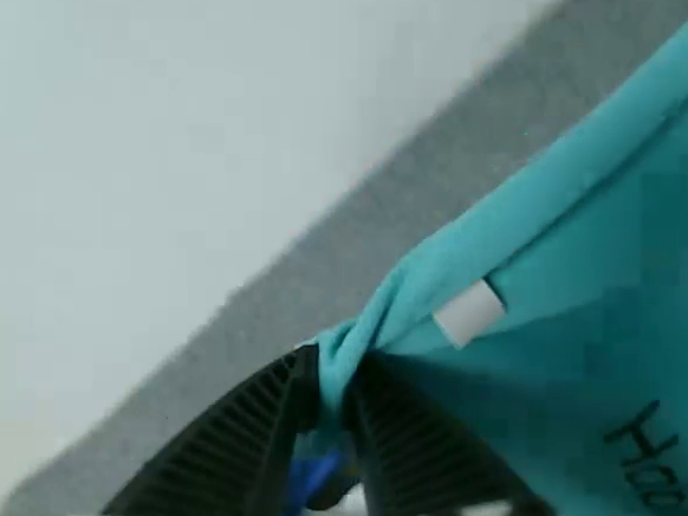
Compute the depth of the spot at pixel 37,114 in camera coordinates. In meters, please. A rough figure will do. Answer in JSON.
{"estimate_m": 0.44}

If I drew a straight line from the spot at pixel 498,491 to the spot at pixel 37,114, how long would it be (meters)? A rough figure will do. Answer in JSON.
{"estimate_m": 0.47}

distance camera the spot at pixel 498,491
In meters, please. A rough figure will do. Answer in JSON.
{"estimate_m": 0.08}

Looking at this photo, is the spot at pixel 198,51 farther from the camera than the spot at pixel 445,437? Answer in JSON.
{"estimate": true}

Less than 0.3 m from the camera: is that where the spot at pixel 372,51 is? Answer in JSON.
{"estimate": false}

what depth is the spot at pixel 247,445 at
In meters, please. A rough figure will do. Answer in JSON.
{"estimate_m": 0.10}

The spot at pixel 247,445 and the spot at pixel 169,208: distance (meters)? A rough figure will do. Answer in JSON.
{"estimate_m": 0.45}

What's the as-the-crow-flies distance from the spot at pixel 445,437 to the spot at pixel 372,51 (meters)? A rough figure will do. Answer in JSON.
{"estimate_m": 0.47}

